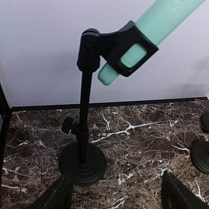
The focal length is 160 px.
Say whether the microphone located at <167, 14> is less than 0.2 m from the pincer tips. Yes
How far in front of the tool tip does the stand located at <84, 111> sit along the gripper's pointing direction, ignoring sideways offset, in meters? 0.130
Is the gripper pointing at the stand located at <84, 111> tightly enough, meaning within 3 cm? No
